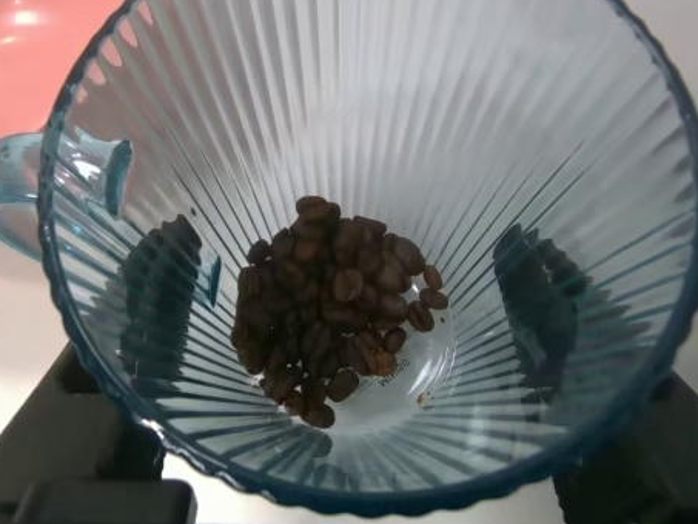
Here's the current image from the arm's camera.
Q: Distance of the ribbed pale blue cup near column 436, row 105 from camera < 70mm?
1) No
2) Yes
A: 1) No
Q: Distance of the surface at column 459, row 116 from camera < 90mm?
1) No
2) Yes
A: 1) No
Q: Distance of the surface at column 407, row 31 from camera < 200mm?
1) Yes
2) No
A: 1) Yes
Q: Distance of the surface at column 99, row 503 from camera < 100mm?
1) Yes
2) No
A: 1) Yes
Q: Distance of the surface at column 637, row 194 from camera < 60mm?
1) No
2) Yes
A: 1) No
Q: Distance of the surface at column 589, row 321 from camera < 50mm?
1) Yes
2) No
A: 2) No
